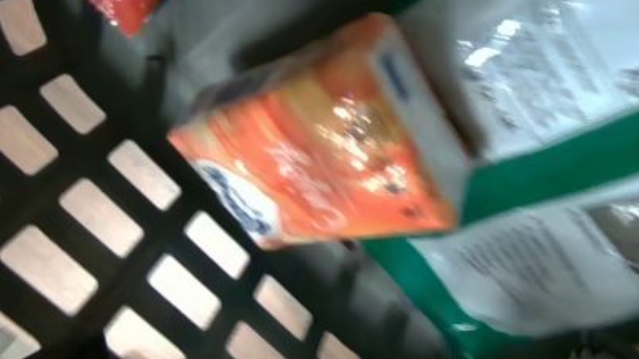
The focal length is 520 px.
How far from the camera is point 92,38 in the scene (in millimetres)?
175

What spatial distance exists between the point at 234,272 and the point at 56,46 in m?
0.095

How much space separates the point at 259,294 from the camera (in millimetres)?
190

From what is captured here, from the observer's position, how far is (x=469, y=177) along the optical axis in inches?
5.83

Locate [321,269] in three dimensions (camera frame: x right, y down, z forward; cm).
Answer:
(0.1, 3.6, 20.6)

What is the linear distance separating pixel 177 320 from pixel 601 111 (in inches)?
5.30

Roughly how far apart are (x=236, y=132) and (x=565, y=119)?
8.3 centimetres

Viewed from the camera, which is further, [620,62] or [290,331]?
[290,331]

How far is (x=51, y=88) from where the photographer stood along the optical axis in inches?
6.44

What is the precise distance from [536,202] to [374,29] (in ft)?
0.231

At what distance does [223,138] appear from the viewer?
138mm

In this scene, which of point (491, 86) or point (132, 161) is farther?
point (132, 161)

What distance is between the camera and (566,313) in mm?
175

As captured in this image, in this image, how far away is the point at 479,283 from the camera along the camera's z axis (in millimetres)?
180

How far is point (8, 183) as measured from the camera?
0.472ft

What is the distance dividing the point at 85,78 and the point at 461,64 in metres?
0.123

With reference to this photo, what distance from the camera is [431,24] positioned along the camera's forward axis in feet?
0.408

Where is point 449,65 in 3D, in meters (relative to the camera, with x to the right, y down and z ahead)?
(0.032, -0.028, 0.128)

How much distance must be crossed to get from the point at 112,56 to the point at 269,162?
81 millimetres

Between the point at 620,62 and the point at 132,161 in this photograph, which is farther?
the point at 132,161

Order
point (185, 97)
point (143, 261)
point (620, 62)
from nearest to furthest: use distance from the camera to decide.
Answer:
point (620, 62)
point (143, 261)
point (185, 97)

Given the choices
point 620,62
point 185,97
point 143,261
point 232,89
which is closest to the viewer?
point 620,62

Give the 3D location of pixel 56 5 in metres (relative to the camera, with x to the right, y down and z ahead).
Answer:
(-0.084, -0.056, 0.165)
